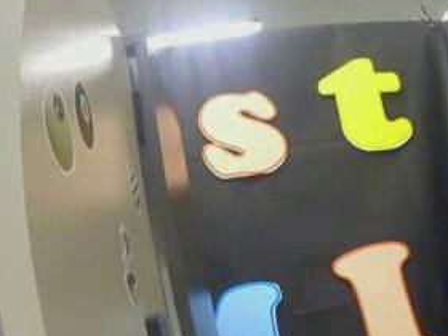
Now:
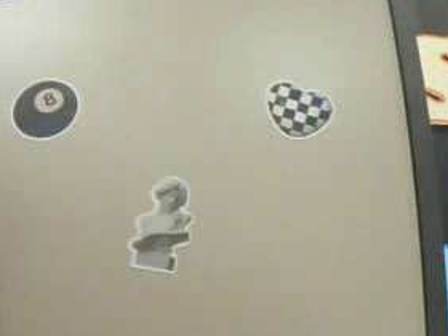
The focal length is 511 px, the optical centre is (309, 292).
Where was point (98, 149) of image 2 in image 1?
moved
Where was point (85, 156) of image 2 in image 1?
moved
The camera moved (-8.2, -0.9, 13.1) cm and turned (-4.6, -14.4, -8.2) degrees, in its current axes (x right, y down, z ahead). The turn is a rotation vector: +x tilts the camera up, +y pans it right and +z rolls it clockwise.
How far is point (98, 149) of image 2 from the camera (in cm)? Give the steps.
In image 1: it moved, so can't triangulate
Depth by eye ≈ 28.3 cm
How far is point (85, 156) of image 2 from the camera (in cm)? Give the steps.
In image 1: it moved, so can't triangulate
Depth by eye ≈ 28.1 cm
